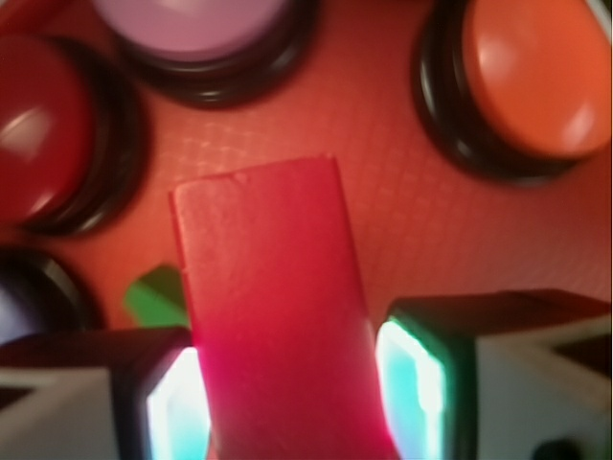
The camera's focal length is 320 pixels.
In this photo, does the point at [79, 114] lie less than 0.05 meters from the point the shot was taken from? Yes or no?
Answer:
no
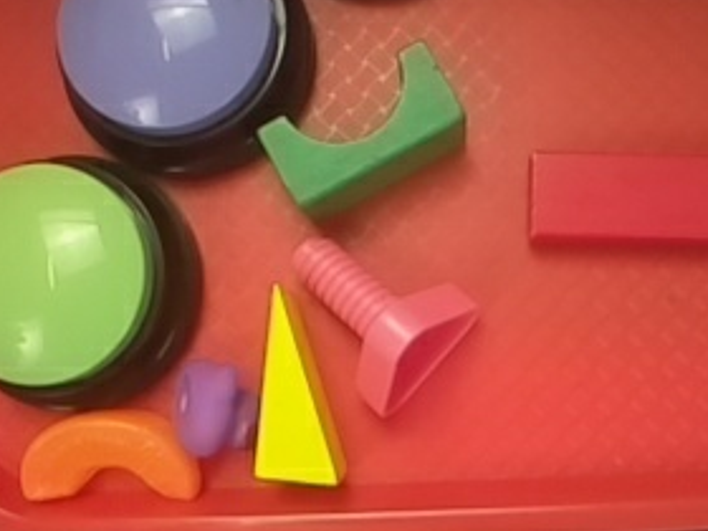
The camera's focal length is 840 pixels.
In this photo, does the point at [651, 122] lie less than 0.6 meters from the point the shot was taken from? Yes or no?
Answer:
yes
